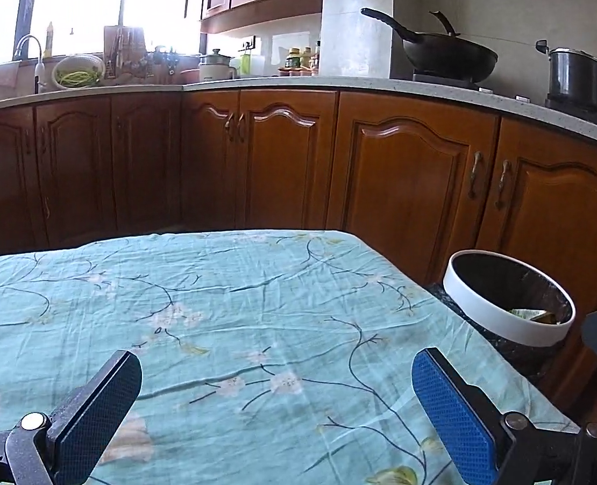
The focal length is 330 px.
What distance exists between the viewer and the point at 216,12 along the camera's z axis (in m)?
1.504

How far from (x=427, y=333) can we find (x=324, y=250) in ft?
0.660

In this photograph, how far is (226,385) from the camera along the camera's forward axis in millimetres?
226

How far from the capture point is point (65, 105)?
1021 mm

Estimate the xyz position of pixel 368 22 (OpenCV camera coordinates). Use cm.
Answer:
(27.4, -81.4, 101.9)

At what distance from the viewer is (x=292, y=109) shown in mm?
992

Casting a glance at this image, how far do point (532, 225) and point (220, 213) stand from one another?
3.802 feet

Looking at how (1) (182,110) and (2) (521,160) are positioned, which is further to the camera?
(1) (182,110)

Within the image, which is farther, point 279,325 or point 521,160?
point 521,160

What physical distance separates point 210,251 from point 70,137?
44.68 inches

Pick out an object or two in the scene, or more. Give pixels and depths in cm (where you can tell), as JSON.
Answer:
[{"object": "white-rimmed trash bin", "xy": [507, 299], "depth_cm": 44.8}, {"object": "pot", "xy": [577, 75]}, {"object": "faucet", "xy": [38, 71], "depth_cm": 111.4}, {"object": "teal flowered tablecloth", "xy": [236, 312], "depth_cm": 31.4}, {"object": "wok", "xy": [446, 51], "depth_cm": 76.9}]

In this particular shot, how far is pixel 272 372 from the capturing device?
245 mm

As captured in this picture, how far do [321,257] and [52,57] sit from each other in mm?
1801

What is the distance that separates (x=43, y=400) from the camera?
0.169 m

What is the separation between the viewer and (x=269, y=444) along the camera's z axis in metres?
0.182

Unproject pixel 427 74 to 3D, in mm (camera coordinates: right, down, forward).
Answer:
(406, -518, 878)

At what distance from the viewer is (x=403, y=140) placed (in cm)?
77.4

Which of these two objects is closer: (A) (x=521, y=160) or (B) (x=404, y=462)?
(B) (x=404, y=462)
